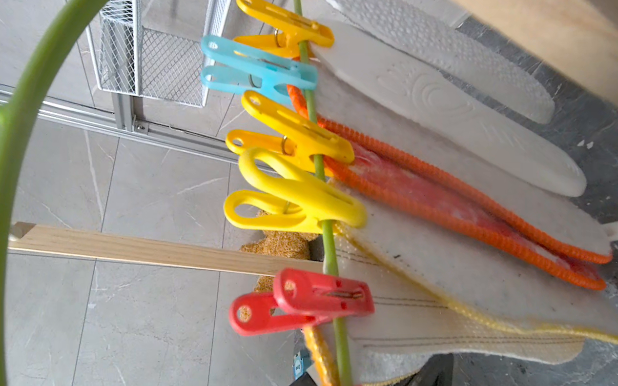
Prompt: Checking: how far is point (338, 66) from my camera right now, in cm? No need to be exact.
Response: approx. 19 cm

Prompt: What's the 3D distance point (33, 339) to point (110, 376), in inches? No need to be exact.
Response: approx. 6 in

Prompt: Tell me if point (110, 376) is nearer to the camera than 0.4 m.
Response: no

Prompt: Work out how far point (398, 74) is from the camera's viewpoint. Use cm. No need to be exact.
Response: approx. 21 cm

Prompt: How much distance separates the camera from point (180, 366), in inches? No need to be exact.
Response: approx. 28 in

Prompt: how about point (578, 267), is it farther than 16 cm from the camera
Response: yes

